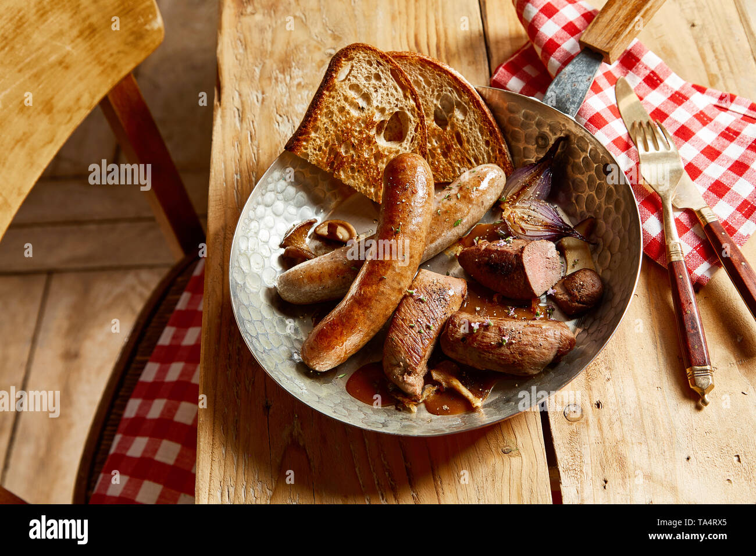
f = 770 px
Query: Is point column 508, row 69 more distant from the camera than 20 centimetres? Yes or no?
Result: yes
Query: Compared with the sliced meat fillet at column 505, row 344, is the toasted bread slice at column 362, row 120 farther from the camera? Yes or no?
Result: yes
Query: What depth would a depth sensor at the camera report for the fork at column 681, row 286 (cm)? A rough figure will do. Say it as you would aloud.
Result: forty-nine centimetres
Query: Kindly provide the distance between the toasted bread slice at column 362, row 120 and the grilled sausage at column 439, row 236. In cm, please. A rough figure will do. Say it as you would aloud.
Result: twelve centimetres
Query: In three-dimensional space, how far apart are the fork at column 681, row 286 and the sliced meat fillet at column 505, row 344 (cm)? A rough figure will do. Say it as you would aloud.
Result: thirteen centimetres
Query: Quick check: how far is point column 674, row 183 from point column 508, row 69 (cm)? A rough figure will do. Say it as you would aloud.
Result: sixteen centimetres
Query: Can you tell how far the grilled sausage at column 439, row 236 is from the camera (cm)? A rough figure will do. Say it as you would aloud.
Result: fifty-one centimetres
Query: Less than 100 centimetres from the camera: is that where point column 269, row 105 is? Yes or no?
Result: yes
